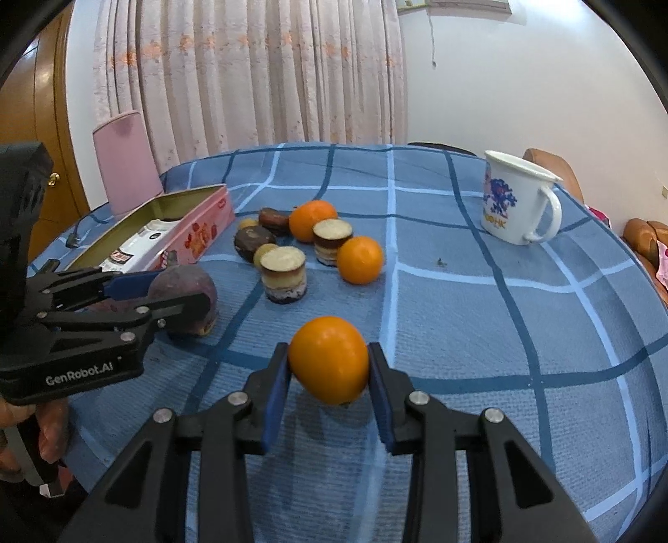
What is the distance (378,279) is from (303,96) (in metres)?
1.548

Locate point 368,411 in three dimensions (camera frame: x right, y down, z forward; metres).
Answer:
(0.022, 0.064, 0.118)

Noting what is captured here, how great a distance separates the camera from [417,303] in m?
0.174

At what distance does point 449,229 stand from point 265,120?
52.52 inches

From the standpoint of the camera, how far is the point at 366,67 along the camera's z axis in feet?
4.825

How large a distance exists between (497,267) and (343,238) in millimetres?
151

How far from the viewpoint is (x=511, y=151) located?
5.224 ft

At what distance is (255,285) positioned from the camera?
0.205 m

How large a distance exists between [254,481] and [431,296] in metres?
0.166

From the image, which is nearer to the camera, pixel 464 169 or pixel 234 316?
pixel 234 316

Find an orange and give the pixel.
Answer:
(328, 366)

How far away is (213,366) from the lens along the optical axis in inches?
5.63

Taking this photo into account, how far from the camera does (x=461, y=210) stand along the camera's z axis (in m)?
0.306

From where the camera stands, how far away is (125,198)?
0.386 meters

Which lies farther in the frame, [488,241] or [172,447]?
[488,241]

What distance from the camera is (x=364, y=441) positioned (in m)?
0.105

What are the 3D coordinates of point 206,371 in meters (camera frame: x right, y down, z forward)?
(-0.075, 0.053, 0.140)

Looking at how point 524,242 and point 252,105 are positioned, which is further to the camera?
point 252,105
